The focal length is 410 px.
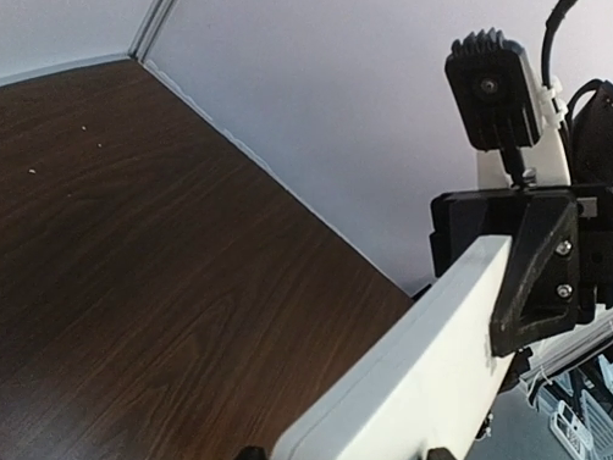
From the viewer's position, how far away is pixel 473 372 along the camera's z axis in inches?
4.42

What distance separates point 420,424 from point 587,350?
0.780 metres

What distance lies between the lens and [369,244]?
28.34 inches

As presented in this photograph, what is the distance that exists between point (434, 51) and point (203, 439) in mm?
577

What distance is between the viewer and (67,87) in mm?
508

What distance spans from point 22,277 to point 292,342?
0.969ft

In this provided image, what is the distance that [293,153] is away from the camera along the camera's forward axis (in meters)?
0.698

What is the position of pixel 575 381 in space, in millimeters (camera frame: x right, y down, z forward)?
(748, 418, 919)

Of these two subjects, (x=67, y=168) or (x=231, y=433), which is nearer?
(x=231, y=433)

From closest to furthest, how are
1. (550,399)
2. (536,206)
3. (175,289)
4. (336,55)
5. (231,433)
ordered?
(536,206) → (231,433) → (175,289) → (336,55) → (550,399)

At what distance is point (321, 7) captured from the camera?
0.581m

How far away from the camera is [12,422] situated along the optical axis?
231 millimetres

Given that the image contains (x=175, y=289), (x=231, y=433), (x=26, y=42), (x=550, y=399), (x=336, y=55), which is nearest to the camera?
(x=231, y=433)

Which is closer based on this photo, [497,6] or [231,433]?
[231,433]

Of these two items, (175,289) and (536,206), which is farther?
(175,289)

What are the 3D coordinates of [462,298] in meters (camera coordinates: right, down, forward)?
(0.044, 0.019, 0.109)

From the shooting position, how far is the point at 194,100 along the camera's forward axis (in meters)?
0.723

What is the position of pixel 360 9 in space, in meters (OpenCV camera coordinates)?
(0.077, -0.338, 0.563)

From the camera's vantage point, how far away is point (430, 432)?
8.9cm

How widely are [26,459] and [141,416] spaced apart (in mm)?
105

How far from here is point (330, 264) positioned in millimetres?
602

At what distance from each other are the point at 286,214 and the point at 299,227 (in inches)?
1.13

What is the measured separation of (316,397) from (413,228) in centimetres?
36.1
